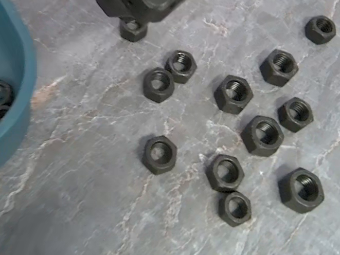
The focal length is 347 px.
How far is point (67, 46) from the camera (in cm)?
26.6
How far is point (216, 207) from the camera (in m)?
0.226
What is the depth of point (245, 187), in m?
0.234
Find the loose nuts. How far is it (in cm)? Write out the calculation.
Location: (234, 95)
Opposite edges: (220, 109), (245, 80)
Span in pixels = sqrt((245 - 220)^2 + (109 - 80)^2) = 38 px
True span: about 2.8 cm
Depth = focal length * true span / span in pixels = 347 * 2.8 / 38 = 25.6 cm
